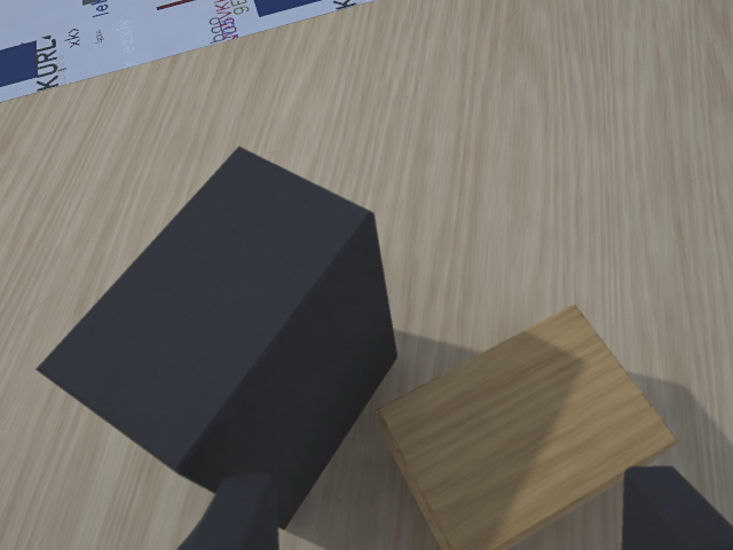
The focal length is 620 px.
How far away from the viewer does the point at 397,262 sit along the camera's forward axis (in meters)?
0.233

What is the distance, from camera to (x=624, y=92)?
0.856ft

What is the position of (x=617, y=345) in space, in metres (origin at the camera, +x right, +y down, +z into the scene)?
(0.085, 0.024, 0.209)

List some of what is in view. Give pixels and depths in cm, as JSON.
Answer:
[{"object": "box", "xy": [241, 332], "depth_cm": 12.5}, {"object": "block", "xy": [521, 434], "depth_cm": 16.0}]

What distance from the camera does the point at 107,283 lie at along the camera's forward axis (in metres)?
0.242

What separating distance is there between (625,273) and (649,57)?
110mm

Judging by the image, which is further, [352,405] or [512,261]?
[512,261]

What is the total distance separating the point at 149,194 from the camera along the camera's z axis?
0.260 meters

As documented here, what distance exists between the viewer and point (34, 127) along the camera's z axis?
28.5cm

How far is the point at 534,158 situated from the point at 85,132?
196mm

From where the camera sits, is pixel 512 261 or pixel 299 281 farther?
pixel 512 261

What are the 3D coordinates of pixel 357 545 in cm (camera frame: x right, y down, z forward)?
(-0.2, 8.2, 18.8)

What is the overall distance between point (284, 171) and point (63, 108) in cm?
19.5

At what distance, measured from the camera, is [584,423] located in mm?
159

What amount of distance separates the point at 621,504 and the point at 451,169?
0.137 metres

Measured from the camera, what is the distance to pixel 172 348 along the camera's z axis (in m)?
0.125

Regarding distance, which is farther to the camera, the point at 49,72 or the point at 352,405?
the point at 49,72

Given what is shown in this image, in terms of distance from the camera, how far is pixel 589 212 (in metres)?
0.235
